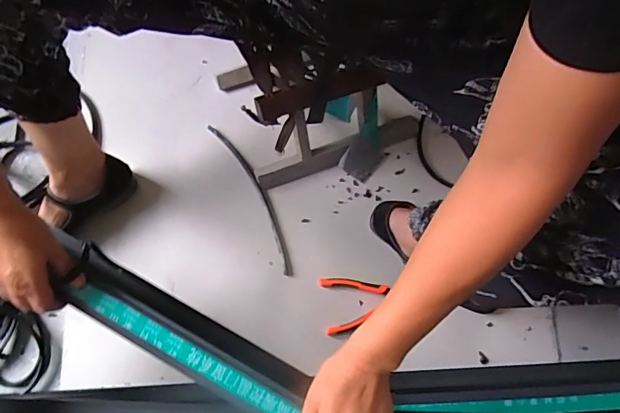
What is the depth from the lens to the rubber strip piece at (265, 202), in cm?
81.6
